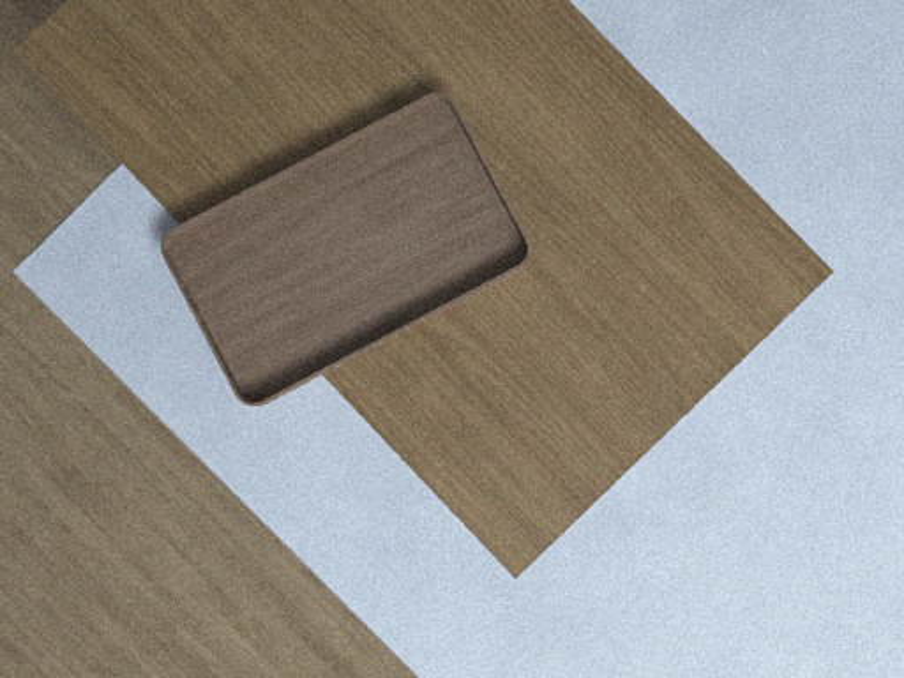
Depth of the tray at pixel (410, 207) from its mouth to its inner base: 1.5 cm
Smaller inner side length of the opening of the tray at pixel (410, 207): 13.4 cm
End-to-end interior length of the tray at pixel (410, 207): 22.8 cm
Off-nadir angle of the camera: 3 degrees
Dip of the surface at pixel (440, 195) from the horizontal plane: 0 degrees
